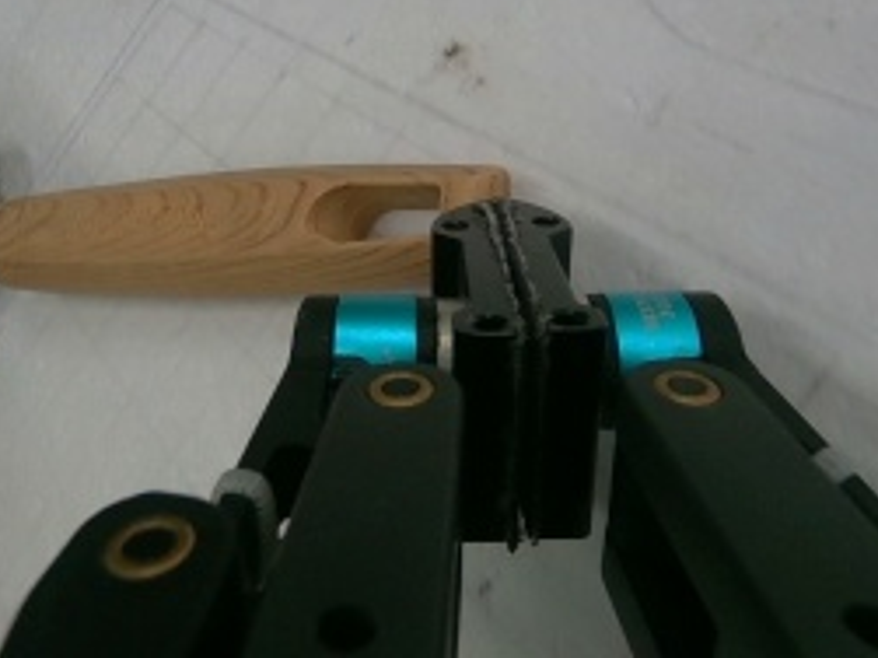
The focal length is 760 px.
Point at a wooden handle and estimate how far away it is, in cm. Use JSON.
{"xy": [243, 232], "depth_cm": 12.2}
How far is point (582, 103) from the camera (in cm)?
11.9
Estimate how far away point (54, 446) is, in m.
0.157
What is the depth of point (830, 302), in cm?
8.9
